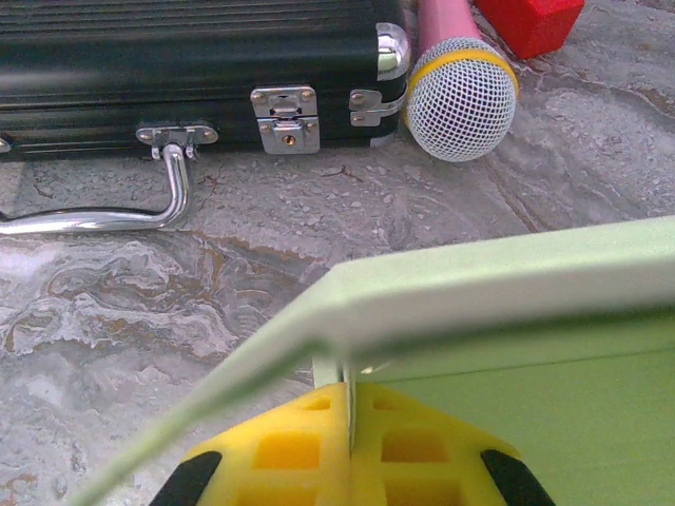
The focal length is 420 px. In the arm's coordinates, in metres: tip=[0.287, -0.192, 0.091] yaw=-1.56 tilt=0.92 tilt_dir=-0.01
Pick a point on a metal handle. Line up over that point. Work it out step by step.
Metal handle: at (80, 218)
Where the gripper would land: (342, 431)
Offset right in the picture ≈ -0.122 m
Offset up in the picture ≈ 0.087 m
Picture right, in the arm's axes = (cos(yaw), sin(yaw)) = (cos(-1.56), sin(-1.56)) = (0.011, -1.000)
Picture up, in the arm's axes = (-sin(yaw), cos(yaw)) = (1.000, 0.011)
Move = offset right × picture right + offset up × picture up = -0.122 × (0.011, -1.000) + 0.087 × (1.000, 0.011) = (0.086, 0.123) m
Target = tip + move = (0.287, -0.192) + (0.086, 0.123) = (0.373, -0.069) m
Length of the move = √(0.086² + 0.123²) = 0.150 m
Already lined up (within 0.02 m)? 0.150 ≥ 0.02, so no
